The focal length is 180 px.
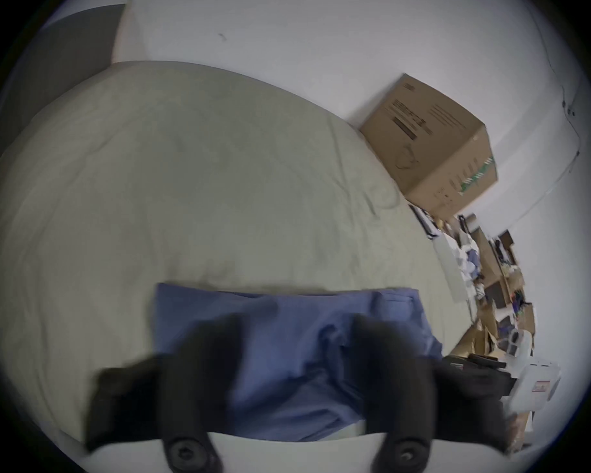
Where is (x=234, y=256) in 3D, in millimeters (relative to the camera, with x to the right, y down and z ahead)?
(-70, 23, 203)

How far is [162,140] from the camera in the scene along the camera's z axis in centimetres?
22.8

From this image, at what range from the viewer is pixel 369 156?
70.3cm

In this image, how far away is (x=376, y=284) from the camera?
0.298m

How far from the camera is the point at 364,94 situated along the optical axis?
79.3cm

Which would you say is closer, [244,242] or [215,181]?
[244,242]

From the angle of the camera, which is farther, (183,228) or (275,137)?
(275,137)

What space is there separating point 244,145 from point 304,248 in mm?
230

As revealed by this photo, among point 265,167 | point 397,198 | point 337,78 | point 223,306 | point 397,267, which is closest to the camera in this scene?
point 223,306

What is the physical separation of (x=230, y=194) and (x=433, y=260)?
645mm

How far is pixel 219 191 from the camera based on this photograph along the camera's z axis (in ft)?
0.779

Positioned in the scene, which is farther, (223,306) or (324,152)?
(324,152)

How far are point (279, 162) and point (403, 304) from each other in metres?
0.362

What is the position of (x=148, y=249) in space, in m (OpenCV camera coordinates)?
(-0.155, 0.014, 0.154)

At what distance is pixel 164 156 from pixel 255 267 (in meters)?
0.221

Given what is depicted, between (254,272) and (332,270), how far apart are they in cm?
11.8

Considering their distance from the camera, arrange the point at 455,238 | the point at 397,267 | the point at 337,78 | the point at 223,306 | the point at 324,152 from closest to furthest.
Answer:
the point at 223,306
the point at 397,267
the point at 324,152
the point at 337,78
the point at 455,238

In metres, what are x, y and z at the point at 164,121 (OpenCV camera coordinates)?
(-0.255, -0.223, 0.251)

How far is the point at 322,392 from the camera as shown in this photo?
5.77 inches

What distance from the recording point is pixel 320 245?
10.96 inches

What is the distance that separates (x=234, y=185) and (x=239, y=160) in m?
0.065

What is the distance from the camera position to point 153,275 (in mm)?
146

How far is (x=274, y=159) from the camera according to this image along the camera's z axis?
340 mm
